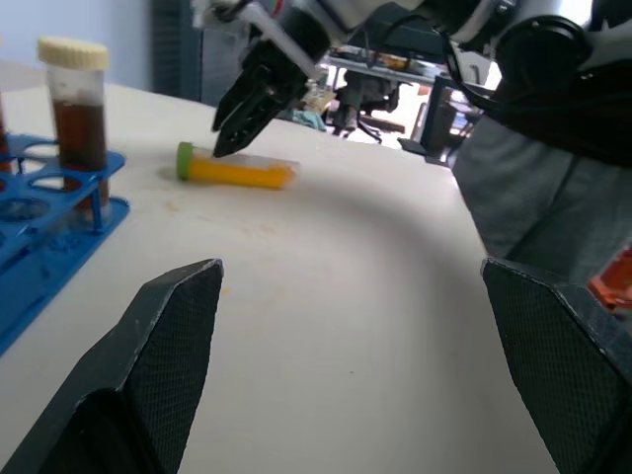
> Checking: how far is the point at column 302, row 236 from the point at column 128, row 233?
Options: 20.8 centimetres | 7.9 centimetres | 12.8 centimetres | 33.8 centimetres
12.8 centimetres
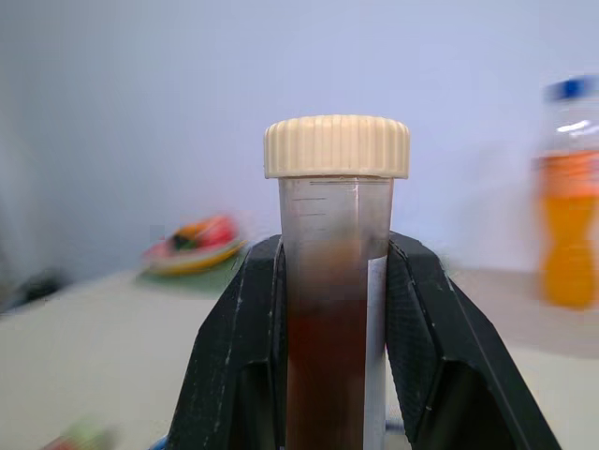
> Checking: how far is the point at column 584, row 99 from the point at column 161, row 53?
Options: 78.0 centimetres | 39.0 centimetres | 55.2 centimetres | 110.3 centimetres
78.0 centimetres
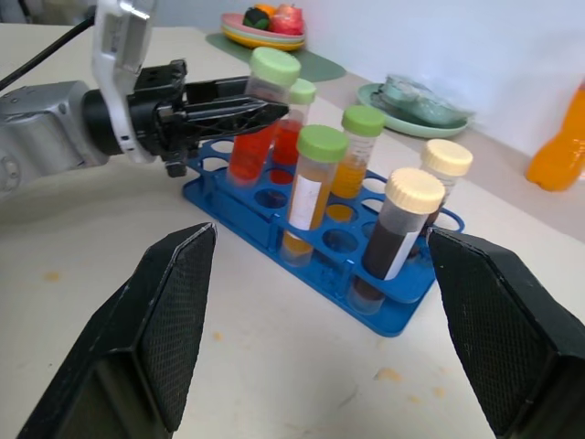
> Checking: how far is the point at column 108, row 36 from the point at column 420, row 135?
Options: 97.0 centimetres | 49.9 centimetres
49.9 centimetres
